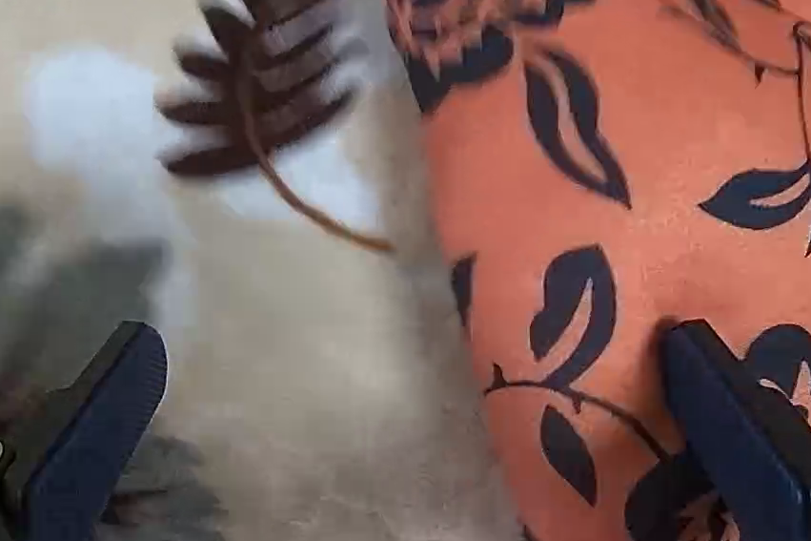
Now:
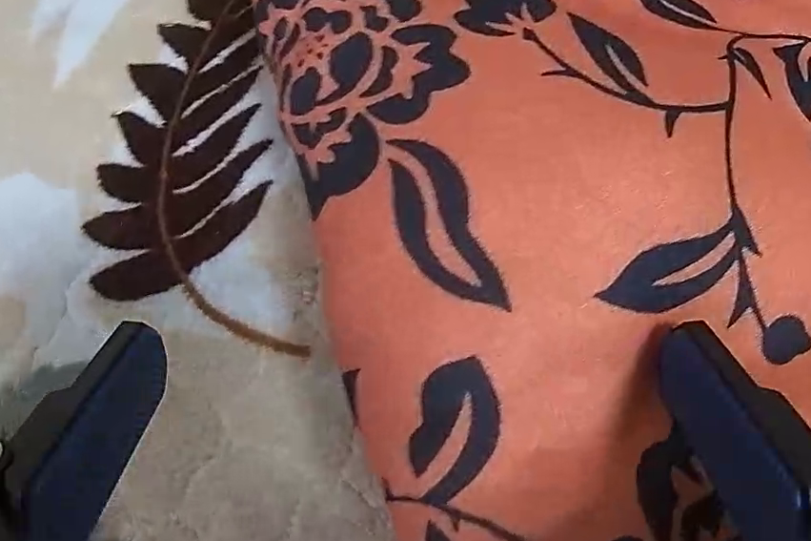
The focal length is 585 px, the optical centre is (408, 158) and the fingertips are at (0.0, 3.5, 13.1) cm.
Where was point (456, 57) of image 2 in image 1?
out of view
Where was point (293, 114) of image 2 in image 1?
[413, 14]
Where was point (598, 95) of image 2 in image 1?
[702, 41]
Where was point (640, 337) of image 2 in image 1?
[738, 249]
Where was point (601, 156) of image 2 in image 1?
[705, 91]
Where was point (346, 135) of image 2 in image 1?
[476, 37]
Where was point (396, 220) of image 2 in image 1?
[529, 114]
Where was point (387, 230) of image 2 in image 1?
[519, 122]
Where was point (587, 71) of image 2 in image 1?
[693, 17]
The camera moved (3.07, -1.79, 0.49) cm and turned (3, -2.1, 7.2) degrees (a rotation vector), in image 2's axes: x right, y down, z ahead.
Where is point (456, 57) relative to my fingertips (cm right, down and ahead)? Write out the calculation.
Match in image 1: out of view, so can't triangulate
Estimated depth ≈ 12.7 cm
Right of the camera = (x − centre x) × depth ÷ focal length = (456 − 408) × 12.7 ÷ 585 = 1.0 cm
Down from the camera = (y − centre y) × depth ÷ focal length = (57 − 158) × 12.7 ÷ 585 = -2.2 cm
Offset = (right, down, depth) − fingertips = (1.0, -2.2, 12.7) − (0.0, 3.5, 13.1) = (1.0, -5.7, -0.4) cm
Would the fingertips close on that exact spot? no
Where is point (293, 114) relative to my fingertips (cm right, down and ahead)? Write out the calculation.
Match in image 1: (413, 14)
Lens distortion: small
Without the rotation = (413, 14) rotated by (-3, 2.1, -7.2) degrees = (418, 45)
Shift in x = 418 − 293 = 125 px
Pixels from centre = 418 − 408 = 10 px
Depth = (focal length × move right − pixels from centre × move ahead) ÷ shift = (585 × 3.07 − 10 × 0.49) ÷ 125 = (1795.95 − 4.9) ÷ 125 = 1791.05 ÷ 125 = 14.3 cm
Right of the camera = (x − centre x) × depth ÷ focal length = (293 − 408) × 14.3 ÷ 585 = -2.8 cm
Down from the camera = (y − centre y) × depth ÷ focal length = (114 − 158) × 14.3 ÷ 585 = -1.1 cm
Offset = (right, down, depth) − fingertips = (-2.8, -1.1, 14.3) − (0.0, 3.5, 13.1) = (-2.8, -4.6, 1.2) cm
Would the fingertips close on that exact spot? no
